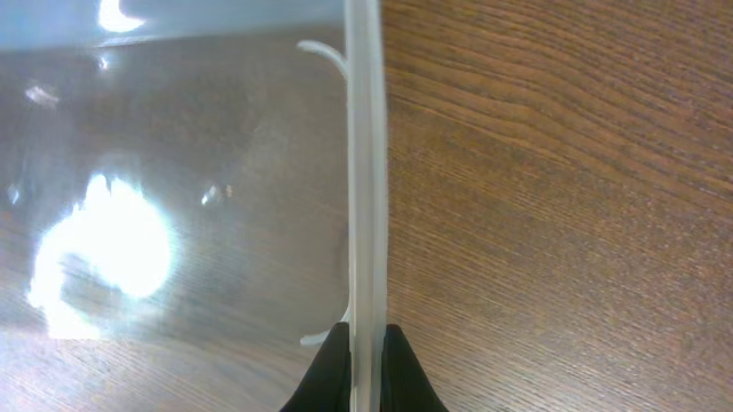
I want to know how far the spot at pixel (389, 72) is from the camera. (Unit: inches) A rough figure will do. Roughly 7 inches.
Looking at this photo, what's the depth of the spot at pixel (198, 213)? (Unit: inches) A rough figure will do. Roughly 8 inches.
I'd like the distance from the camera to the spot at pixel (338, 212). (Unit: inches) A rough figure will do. Roughly 7 inches.
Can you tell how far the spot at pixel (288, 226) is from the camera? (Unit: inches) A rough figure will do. Roughly 7 inches.
